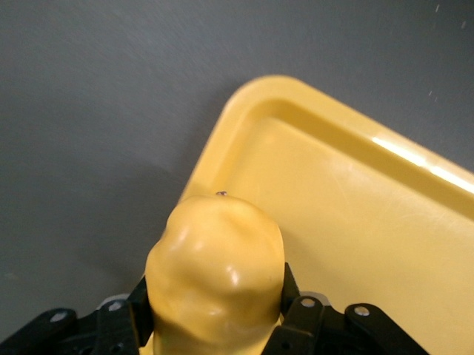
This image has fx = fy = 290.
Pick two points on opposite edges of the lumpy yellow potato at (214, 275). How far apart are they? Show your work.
Physical size ≈ 6.1 cm
Edges: (145, 275), (283, 275)
Apparent size = 283 − 145 = 138 px
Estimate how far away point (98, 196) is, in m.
0.22
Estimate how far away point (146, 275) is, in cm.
12.9
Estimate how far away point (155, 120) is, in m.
0.22
